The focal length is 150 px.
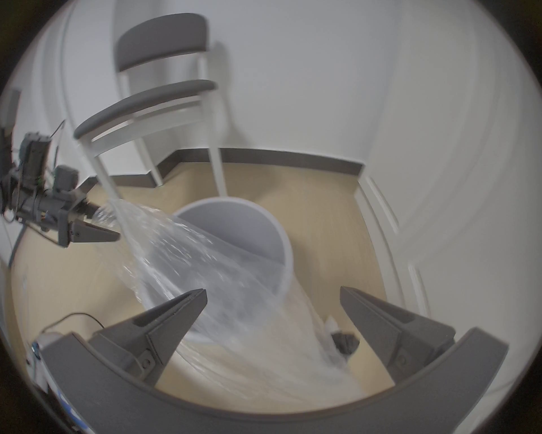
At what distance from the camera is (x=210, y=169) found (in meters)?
0.794

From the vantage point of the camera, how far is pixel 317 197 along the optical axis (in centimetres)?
65.9

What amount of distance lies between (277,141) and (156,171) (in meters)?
0.669

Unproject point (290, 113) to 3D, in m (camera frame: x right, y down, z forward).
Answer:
(0.099, -0.503, 0.614)

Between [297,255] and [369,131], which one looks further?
[369,131]

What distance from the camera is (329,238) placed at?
50.5cm

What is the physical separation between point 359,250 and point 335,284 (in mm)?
173

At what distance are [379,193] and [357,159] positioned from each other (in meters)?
0.385

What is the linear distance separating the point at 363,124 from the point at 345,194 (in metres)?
0.384

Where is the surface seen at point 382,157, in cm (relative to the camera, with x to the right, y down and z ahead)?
(41.1, -22.1, 43.2)

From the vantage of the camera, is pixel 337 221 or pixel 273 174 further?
pixel 273 174

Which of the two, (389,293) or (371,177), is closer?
(389,293)

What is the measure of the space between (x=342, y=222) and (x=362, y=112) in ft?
1.837

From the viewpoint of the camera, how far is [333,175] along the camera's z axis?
80.5 cm

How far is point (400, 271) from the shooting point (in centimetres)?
31.3

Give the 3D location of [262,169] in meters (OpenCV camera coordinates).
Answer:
(-0.048, -0.266, 0.797)

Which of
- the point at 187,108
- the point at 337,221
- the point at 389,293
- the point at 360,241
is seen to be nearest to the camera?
the point at 187,108

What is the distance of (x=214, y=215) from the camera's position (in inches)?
10.98

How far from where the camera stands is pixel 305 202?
2.067 ft

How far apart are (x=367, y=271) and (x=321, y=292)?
19.2 cm

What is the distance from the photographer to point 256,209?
254 millimetres

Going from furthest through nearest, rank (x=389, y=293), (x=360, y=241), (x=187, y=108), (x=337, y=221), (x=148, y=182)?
(x=148, y=182) → (x=337, y=221) → (x=360, y=241) → (x=389, y=293) → (x=187, y=108)

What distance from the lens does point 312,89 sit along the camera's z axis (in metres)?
0.515
